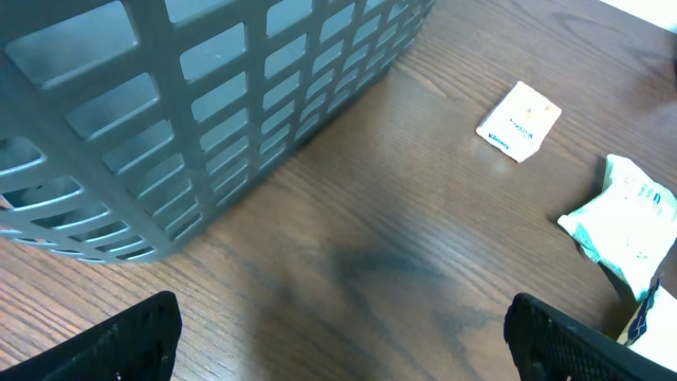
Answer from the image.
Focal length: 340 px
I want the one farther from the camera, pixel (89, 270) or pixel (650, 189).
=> Pixel (650, 189) is deeper.
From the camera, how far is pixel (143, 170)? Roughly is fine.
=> Roughly 14 centimetres.
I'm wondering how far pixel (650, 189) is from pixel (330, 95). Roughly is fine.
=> ~30 centimetres
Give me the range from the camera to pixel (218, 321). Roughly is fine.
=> 23 centimetres from the camera.
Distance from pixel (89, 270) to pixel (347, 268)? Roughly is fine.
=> roughly 18 centimetres
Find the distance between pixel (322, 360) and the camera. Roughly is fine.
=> Roughly 23 centimetres from the viewpoint.
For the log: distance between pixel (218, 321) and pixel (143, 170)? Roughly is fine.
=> Looks like 13 centimetres.
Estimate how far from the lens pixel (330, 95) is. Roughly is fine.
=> 24 centimetres.
